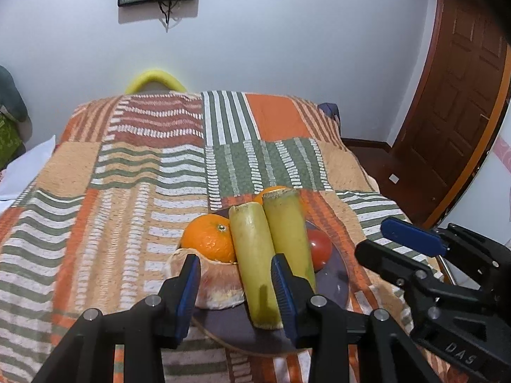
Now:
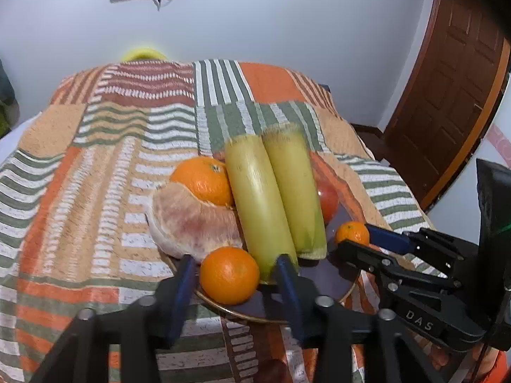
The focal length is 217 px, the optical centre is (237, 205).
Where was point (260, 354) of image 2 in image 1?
[255, 378]
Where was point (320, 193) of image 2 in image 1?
[314, 244]
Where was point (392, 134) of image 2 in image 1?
[401, 148]
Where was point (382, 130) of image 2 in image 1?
[391, 145]
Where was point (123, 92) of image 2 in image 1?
[135, 131]
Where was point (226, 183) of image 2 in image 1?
[230, 243]
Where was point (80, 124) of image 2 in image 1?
[96, 164]
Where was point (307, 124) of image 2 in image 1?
[310, 163]
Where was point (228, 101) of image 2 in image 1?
[235, 139]
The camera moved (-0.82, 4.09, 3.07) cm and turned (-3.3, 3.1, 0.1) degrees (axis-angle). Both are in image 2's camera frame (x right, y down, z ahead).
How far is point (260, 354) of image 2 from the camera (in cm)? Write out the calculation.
Match in image 1: (255, 378)
Lens distortion: too large to triangulate
Depth by eye ~ 12.7 cm
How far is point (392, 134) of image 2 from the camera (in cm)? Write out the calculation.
Match in image 1: (401, 148)
Lens distortion: too large to triangulate
Depth by eye ~ 161.3 cm
